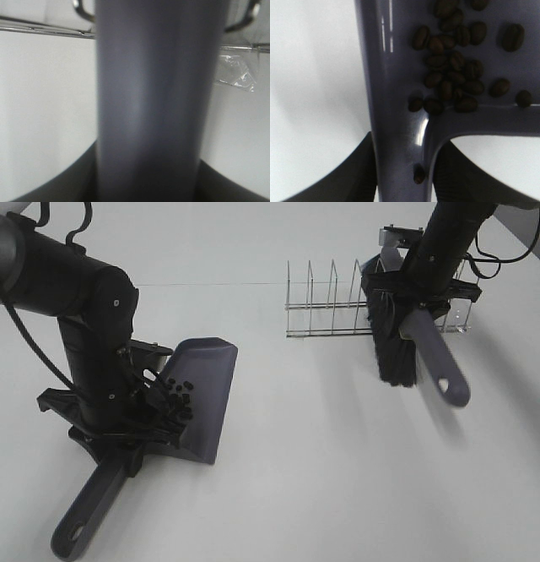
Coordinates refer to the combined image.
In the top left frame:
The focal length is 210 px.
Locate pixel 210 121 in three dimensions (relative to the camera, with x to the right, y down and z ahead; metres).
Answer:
(0.056, 0.021, 0.159)

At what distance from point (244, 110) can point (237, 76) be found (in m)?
0.025

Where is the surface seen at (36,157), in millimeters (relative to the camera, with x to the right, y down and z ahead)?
(-91, 59, 197)

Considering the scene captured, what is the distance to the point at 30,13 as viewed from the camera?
0.156 metres

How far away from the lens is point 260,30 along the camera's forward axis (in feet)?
0.442

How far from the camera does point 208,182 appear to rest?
2.81 inches

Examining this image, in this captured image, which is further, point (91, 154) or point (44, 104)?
point (44, 104)

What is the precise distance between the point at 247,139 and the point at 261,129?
0.040 ft

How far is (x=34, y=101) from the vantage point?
0.589 feet

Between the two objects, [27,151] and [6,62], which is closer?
[6,62]

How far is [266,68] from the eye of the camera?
0.463 feet

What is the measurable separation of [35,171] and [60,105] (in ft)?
0.249

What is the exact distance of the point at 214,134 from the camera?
0.527 feet

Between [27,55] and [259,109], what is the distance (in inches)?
6.98

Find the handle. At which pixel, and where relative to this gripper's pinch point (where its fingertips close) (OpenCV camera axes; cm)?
[85, 15], offset (-3.5, -8.6, 3.0)

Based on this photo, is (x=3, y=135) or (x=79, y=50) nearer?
(x=79, y=50)

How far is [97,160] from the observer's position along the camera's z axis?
87mm

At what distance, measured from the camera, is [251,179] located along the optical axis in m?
0.166
